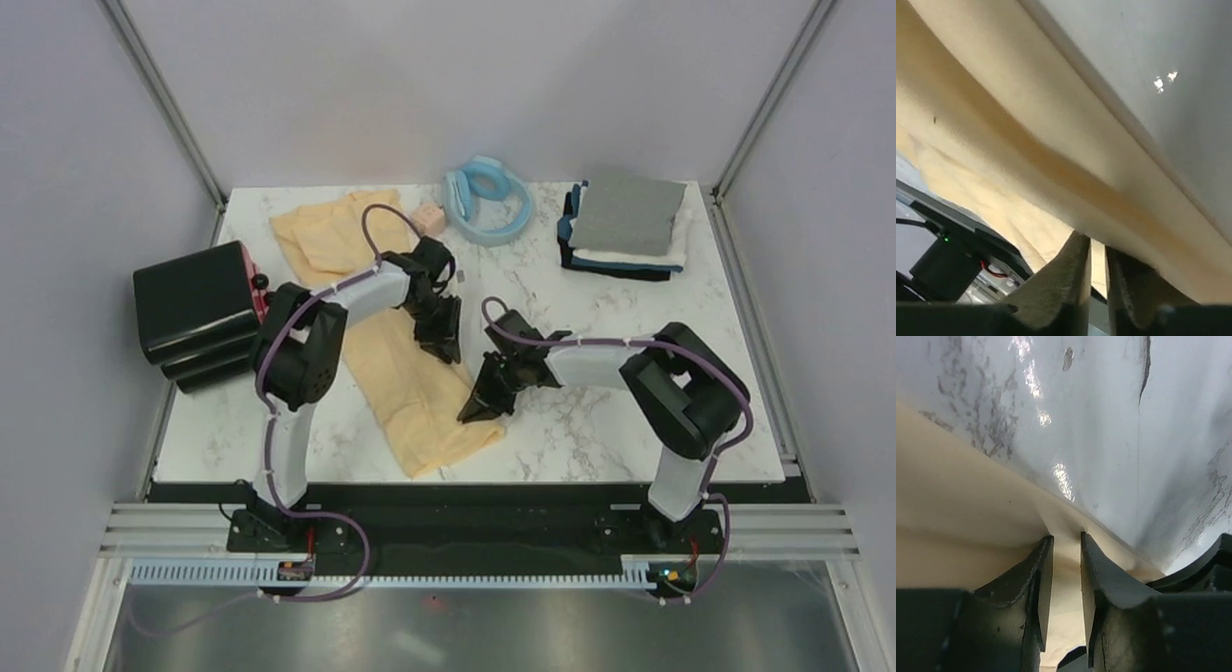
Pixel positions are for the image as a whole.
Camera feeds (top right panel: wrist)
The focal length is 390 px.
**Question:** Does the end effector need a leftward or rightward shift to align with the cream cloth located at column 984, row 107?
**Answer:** Left, judging by the image.

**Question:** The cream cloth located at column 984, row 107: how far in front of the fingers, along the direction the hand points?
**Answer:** Around 12 millimeters to go.

